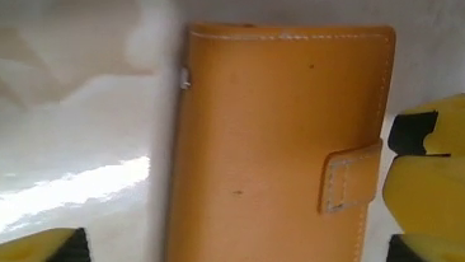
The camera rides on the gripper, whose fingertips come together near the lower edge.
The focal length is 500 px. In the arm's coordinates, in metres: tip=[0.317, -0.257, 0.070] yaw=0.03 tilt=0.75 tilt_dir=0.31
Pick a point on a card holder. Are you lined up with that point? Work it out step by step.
Card holder: pixel (281, 113)
Going straight down, the gripper lands at: (104, 161)
Offset right in the image ≈ 0.046 m
Offset up in the image ≈ 0.009 m
Image right, in the arm's axes = (cos(yaw), sin(yaw)) = (cos(0.03), sin(0.03)) = (1.000, 0.030)
Image up, in the arm's axes = (-sin(yaw), cos(yaw)) = (-0.030, 1.000)
Move = offset right × image right + offset up × image up = 0.046 × (1.000, 0.030) + 0.009 × (-0.030, 1.000) = (0.046, 0.010) m
Goal = tip + move = (0.317, -0.257) + (0.046, 0.010) = (0.363, -0.247) m
Distance to move = √(0.046² + 0.010²) = 0.047 m
Lined up (within 0.02 m)? 0.047 ≥ 0.02, so no
